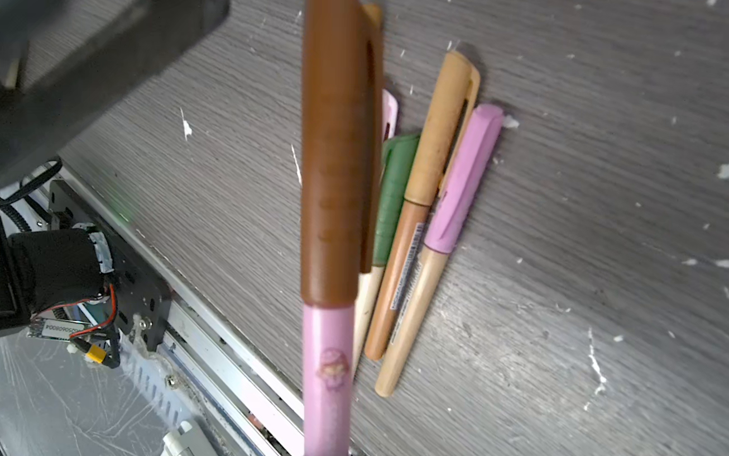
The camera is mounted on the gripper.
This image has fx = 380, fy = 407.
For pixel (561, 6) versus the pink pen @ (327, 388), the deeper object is pixel (561, 6).
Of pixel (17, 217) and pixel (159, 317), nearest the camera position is pixel (159, 317).
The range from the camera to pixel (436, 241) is seven inches.
